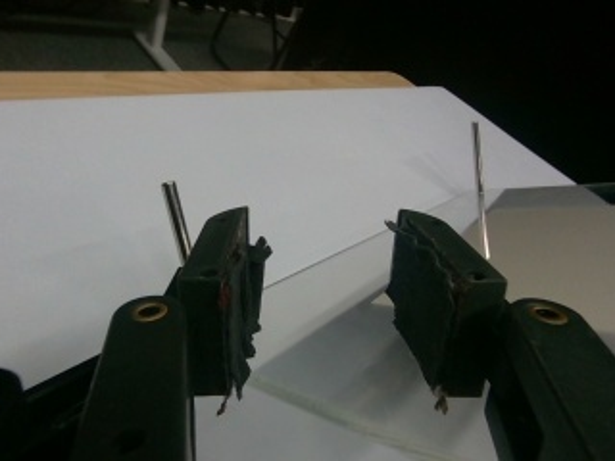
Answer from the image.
Of the point at column 243, row 89 and the point at column 143, row 87, which is a longer way from the camera?
Answer: The point at column 243, row 89
Which is closer to where the photo was taken from, the point at column 110, row 83 or the point at column 339, row 242?
Answer: The point at column 339, row 242
Depth to the point at column 154, row 312, please.
Answer: 0.069 meters
How far does the point at column 185, row 302 lie from the point of view of this shot?
Answer: 0.072 meters
the depth at the point at column 537, row 352?
Answer: 0.061 meters
Next, the distance between the point at column 154, row 312 and the point at column 185, row 302.
Answer: 0.005 meters
